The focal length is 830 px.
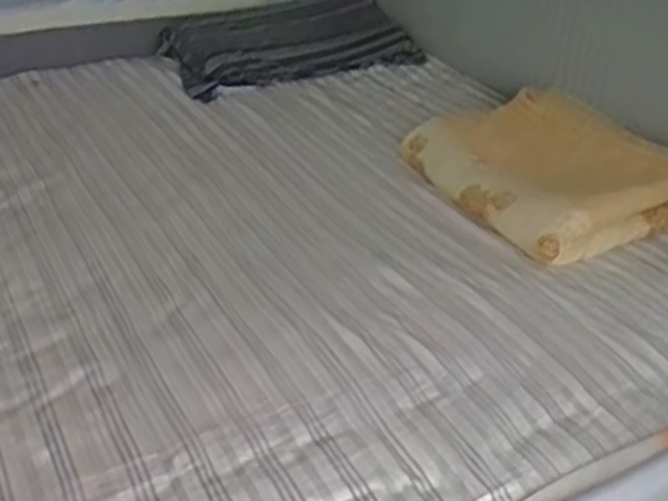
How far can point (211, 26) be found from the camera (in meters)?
2.176

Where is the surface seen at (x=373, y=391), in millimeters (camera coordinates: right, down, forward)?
(55, 197, 1150)

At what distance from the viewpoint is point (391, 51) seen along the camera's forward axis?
7.252 feet

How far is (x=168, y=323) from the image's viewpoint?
4.206ft

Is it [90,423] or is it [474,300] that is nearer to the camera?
[90,423]

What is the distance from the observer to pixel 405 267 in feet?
4.555

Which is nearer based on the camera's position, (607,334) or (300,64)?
(607,334)

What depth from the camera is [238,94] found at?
2092mm

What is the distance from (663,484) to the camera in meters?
1.025

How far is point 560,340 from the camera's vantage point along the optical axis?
126.7 cm

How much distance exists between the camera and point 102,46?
2188 millimetres

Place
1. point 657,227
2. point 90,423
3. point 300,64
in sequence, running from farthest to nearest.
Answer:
point 300,64 > point 657,227 > point 90,423

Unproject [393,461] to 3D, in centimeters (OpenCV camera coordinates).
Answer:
(7.5, 26.9, 105.3)

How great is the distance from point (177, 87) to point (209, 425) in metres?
1.255

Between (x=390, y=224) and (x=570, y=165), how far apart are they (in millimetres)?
347

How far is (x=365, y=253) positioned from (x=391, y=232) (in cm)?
7.8

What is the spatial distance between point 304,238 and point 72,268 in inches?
15.60

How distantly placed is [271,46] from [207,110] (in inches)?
10.42

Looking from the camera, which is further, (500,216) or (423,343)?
(500,216)

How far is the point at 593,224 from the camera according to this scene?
1389 millimetres

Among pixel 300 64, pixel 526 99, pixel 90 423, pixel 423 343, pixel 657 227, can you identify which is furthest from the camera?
pixel 300 64

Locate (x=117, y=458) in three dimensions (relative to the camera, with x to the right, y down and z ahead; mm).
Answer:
(-271, 260, 1037)

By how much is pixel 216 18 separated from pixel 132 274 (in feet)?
3.617
